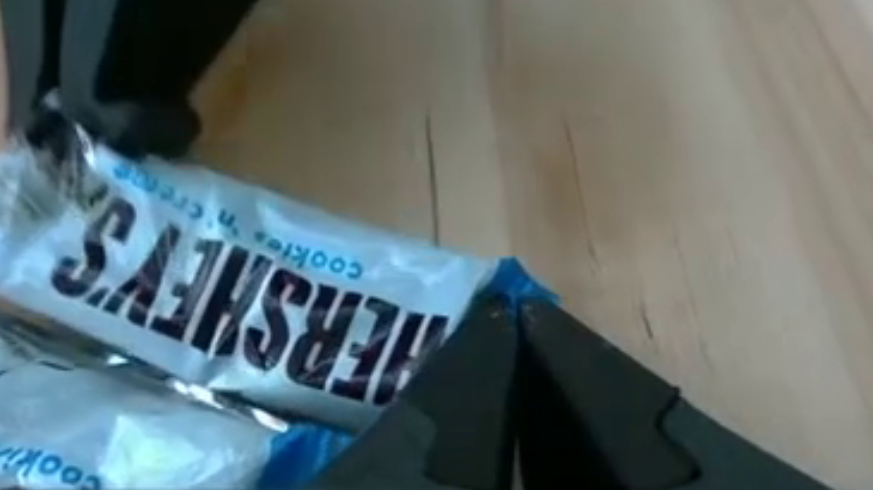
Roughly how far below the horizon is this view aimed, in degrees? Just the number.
60
